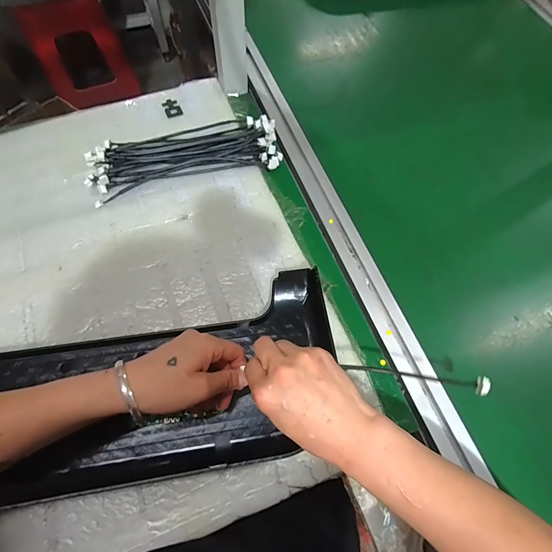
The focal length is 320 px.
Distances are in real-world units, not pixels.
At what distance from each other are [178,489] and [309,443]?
0.516 feet

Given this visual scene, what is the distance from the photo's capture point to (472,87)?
64.9 cm

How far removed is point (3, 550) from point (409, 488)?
0.353 meters

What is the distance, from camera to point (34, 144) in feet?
1.534

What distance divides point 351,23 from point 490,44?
318 mm

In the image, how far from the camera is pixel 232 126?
504 mm

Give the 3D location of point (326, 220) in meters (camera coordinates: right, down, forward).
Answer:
(0.071, -0.078, 0.455)

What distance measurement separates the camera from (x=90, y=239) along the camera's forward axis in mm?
415

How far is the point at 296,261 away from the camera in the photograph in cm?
41.6

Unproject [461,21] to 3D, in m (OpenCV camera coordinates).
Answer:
(0.403, -0.553, 0.704)

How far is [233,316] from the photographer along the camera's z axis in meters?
0.384

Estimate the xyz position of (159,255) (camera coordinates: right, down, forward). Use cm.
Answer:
(-14.8, -2.5, 41.0)

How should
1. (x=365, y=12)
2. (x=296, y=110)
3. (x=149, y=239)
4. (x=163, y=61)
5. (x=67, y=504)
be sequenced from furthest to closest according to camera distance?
(x=163, y=61) > (x=365, y=12) > (x=296, y=110) > (x=149, y=239) > (x=67, y=504)

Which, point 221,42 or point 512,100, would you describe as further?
point 512,100

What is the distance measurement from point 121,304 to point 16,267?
14.1 centimetres

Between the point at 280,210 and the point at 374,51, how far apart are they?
42.2 centimetres

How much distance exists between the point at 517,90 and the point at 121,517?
95.0cm

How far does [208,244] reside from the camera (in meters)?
0.419

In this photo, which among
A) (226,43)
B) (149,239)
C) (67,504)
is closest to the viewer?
(67,504)

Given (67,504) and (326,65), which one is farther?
(326,65)

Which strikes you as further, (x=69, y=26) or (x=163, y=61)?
(x=163, y=61)

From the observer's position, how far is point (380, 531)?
0.824 m

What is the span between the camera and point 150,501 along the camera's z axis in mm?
306
